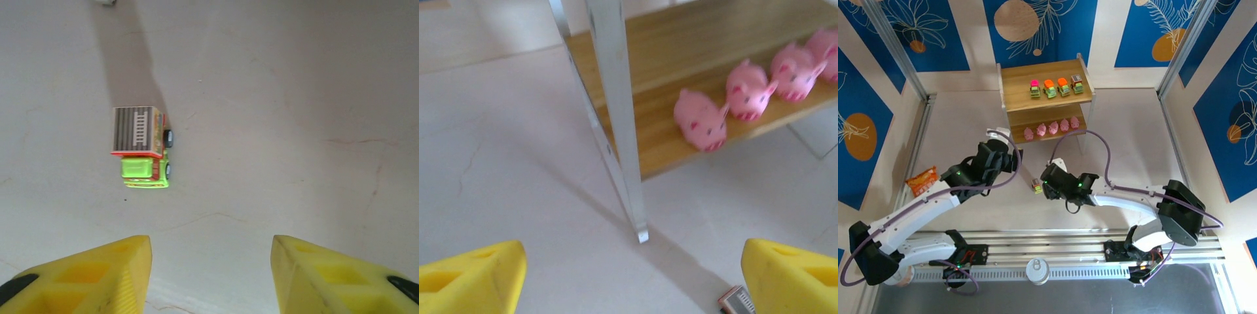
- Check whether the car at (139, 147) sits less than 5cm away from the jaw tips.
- nope
